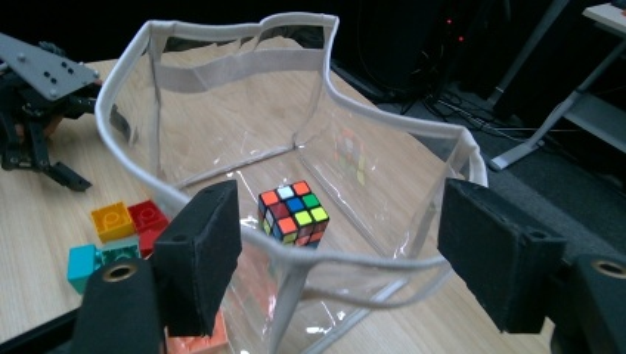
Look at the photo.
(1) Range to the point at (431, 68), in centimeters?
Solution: approximately 191 centimetres
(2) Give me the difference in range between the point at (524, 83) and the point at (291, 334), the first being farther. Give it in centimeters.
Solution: approximately 154 centimetres
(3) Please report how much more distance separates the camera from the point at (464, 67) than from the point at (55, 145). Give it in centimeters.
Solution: approximately 173 centimetres
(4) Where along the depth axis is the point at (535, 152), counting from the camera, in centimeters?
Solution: approximately 183 centimetres
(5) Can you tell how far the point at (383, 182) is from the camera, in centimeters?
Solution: approximately 47 centimetres
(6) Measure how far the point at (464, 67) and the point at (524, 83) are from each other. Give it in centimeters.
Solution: approximately 41 centimetres
